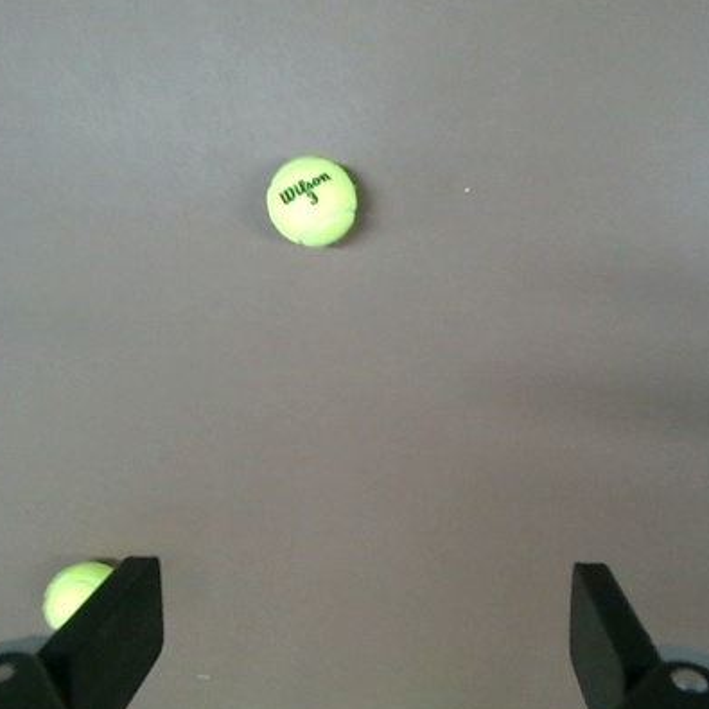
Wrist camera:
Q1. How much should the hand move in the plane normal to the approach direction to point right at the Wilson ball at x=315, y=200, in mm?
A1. It's 63 millimeters left and 134 millimeters up in the gripper's frame.

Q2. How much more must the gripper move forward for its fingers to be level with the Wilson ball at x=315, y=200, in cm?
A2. 37.3 centimeters from the fingertips.

